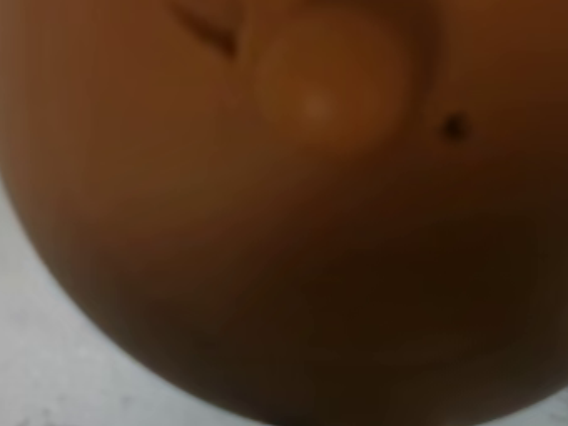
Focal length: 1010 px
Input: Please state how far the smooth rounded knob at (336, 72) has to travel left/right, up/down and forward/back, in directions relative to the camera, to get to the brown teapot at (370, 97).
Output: Right by 0.003 m, down by 0.002 m, forward by 0.001 m.
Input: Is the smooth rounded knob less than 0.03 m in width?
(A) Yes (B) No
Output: (A)
